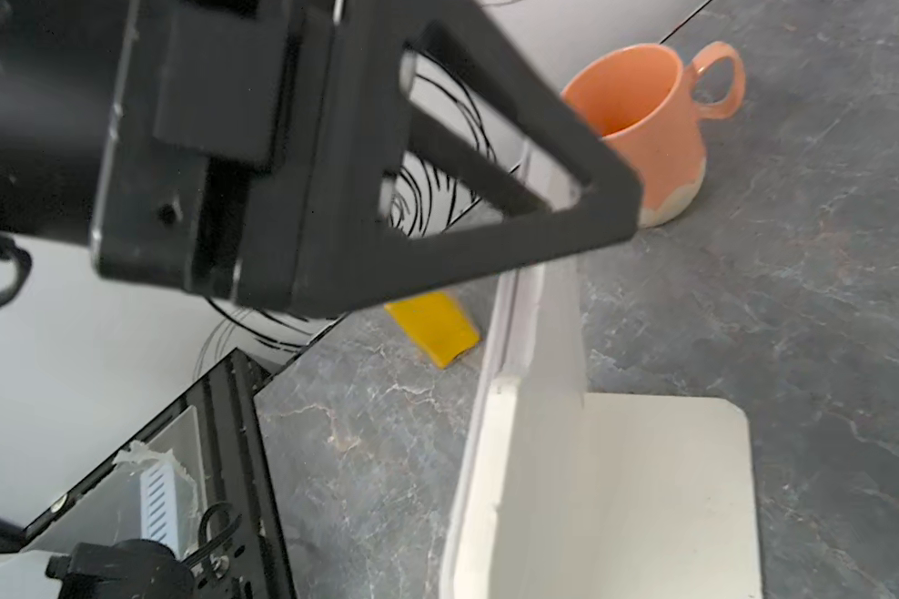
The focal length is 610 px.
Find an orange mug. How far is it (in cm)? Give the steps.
Position in the image: (631, 92)
Opposite edges: (633, 46), (705, 168)
Size in pixels = √((705 - 633)² + (168 - 46)²) = 142 px
Actual size ≈ 9.6 cm
Depth = focal length · actual size / size in pixels = 610 · 9.6 / 142 = 41.2 cm
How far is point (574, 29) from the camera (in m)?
0.612
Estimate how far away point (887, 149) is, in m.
0.399
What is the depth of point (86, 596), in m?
0.304
